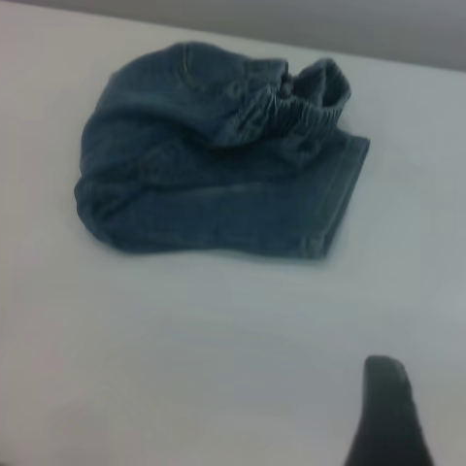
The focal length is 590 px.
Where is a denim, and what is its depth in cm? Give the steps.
Position in the image: (213, 149)
Opposite edges: (81, 144), (365, 154)
Size in pixels = sqrt((365 - 81)**2 + (154 - 144)**2) = 284 px
Physical size ~ 29.0 cm
Distance = focal length * physical size / size in pixels = 590 * 29.0 / 284 = 60.2 cm
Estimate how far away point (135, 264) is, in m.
0.536
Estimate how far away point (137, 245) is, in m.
0.542
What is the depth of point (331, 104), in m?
0.611
